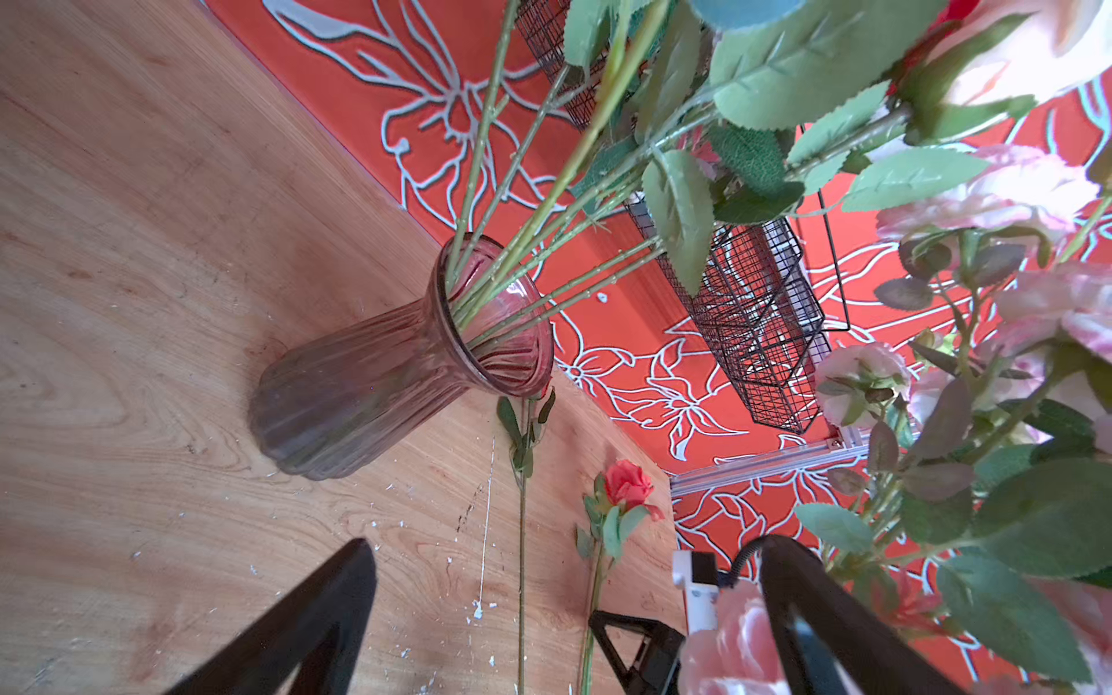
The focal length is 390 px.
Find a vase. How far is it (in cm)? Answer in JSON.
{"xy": [349, 392], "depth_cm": 24.8}
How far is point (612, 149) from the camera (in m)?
0.19
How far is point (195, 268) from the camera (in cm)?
29.4
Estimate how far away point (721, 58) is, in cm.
14.2
